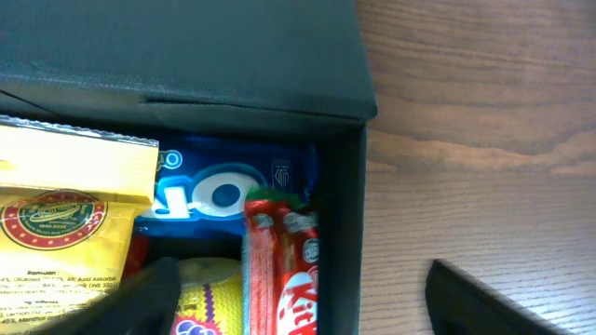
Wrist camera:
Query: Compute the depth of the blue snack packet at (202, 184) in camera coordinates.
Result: It's about 13.2 centimetres away.
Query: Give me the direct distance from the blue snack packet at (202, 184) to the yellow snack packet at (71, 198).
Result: Looks like 4.8 centimetres.
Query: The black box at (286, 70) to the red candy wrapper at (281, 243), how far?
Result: The distance is about 6.9 centimetres.
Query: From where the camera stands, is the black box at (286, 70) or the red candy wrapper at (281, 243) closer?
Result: The black box is nearer.
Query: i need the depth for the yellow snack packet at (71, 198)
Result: Roughly 11.4 centimetres from the viewpoint.
